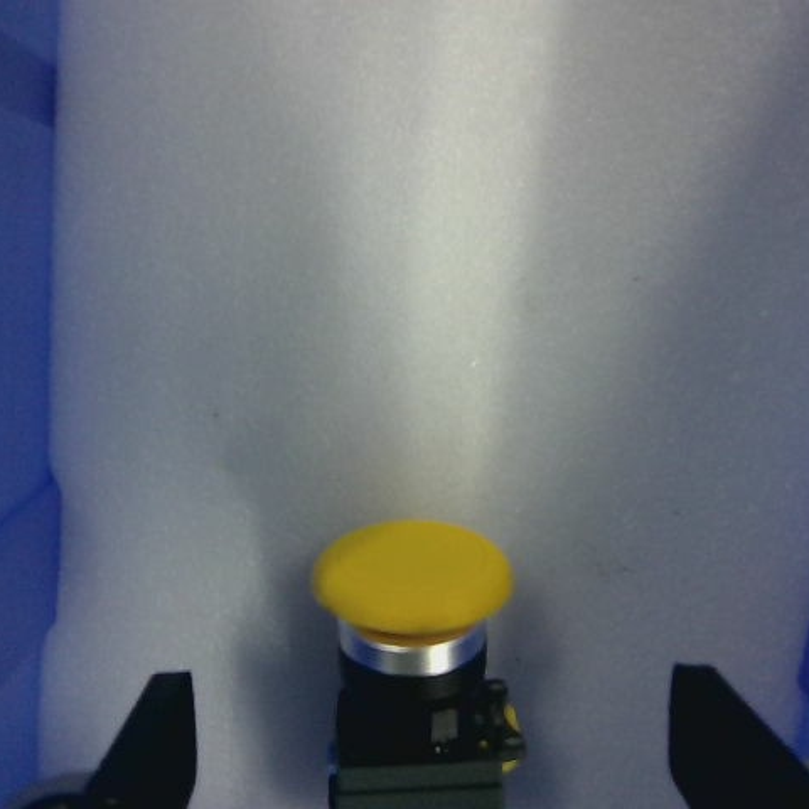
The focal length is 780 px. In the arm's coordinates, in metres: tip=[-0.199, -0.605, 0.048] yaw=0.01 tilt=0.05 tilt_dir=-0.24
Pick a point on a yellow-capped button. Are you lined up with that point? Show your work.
Yellow-capped button: at (410, 580)
Going straight down, the gripper lands at: (428, 686)
Gap right in the picture ≈ -0.004 m
Gap up in the picture ≈ 0.024 m
Picture right, in the arm's axes = (cos(yaw), sin(yaw)) = (cos(0.01), sin(0.01)) = (1.000, 0.010)
Picture up, in the arm's axes = (-sin(yaw), cos(yaw)) = (-0.010, 1.000)
Move = gap right · picture right + gap up · picture up = -0.004 · (1.000, 0.010) + 0.024 · (-0.010, 1.000) = (-0.004, 0.024) m
Goal = tip + move = (-0.199, -0.605) + (-0.004, 0.024) = (-0.203, -0.581) m
Distance to move = √((-0.004)² + 0.024²) = 0.024 m
Lined up (within 0.02 m)? 0.024 ≥ 0.02, so no
